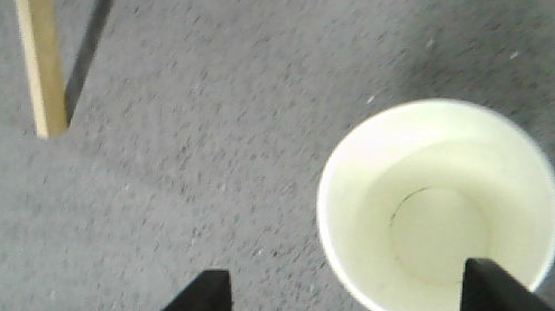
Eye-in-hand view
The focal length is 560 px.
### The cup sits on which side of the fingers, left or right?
right

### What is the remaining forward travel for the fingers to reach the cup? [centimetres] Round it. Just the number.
19

